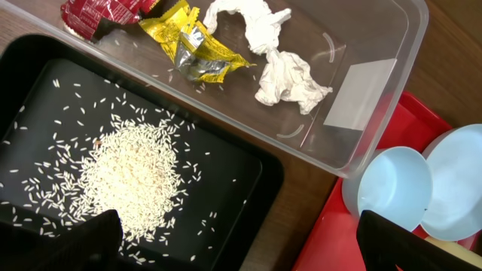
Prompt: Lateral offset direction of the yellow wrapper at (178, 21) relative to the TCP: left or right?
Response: Left

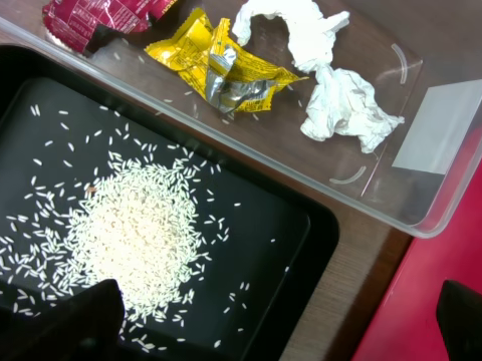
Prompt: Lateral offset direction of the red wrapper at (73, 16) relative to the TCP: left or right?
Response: Left

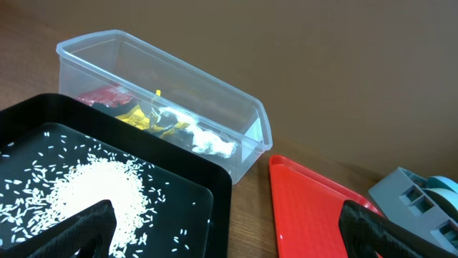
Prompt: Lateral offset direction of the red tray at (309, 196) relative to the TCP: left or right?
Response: Right

